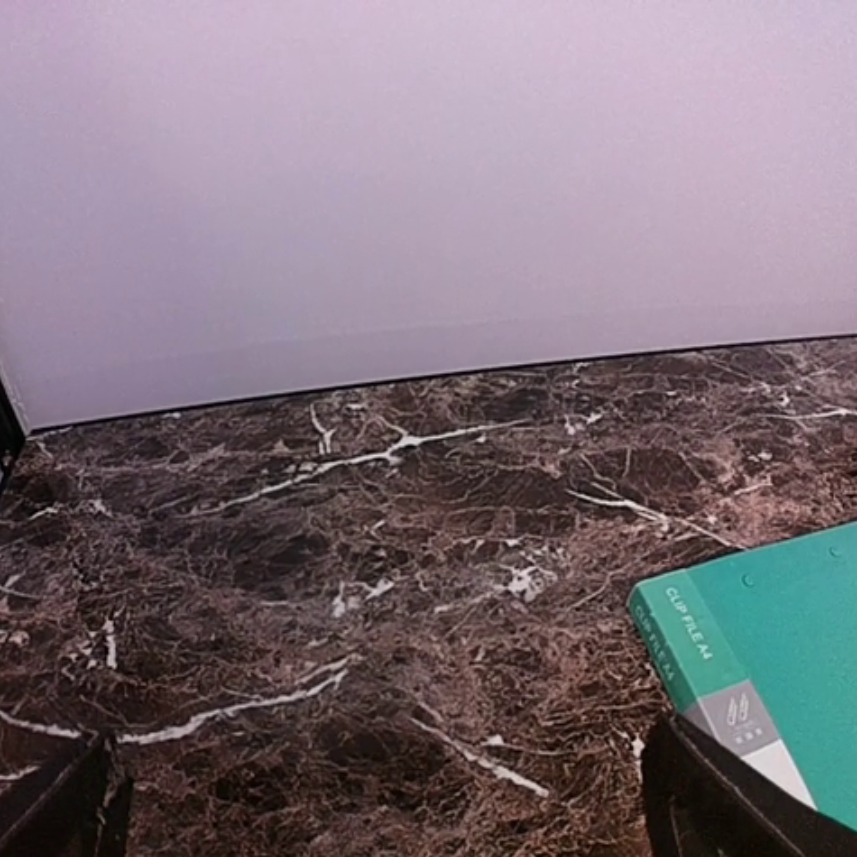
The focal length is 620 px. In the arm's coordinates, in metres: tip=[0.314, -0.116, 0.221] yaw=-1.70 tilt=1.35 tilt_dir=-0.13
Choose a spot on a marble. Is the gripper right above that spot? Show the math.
Marble: at (338, 614)
Spot straight below the gripper: below the image
Error right in the image ≈ -0.032 m
Error up in the image ≈ 0.189 m
Image right, in the arm's axes = (cos(yaw), sin(yaw)) = (cos(-1.70), sin(-1.70)) = (-0.129, -0.992)
Image up, in the arm's axes = (-sin(yaw), cos(yaw)) = (0.992, -0.129)
Move = error right × image right + error up × image up = -0.032 × (-0.129, -0.992) + 0.189 × (0.992, -0.129) = (0.192, 0.007) m
Goal = tip + move = (0.314, -0.116) + (0.192, 0.007) = (0.506, -0.109) m
Distance to move = √(0.192² + 0.007²) = 0.192 m
Lined up (within 0.02 m)? 0.192 ≥ 0.02, so no
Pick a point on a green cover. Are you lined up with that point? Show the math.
Green cover: at (839, 630)
Spot straight below the gripper: below the image
Error right in the image ≈ 0.282 m
Error up in the image ≈ 0.122 m
Image right, in the arm's axes = (cos(yaw), sin(yaw)) = (cos(-1.70), sin(-1.70)) = (-0.129, -0.992)
Image up, in the arm's axes = (-sin(yaw), cos(yaw)) = (0.992, -0.129)
Move = error right × image right + error up × image up = 0.282 × (-0.129, -0.992) + 0.122 × (0.992, -0.129) = (0.085, -0.295) m
Goal = tip + move = (0.314, -0.116) + (0.085, -0.295) = (0.399, -0.411) m
Distance to move = √(0.085² + (-0.295)²) = 0.307 m
Lined up (within 0.02 m)? 0.307 ≥ 0.02, so no
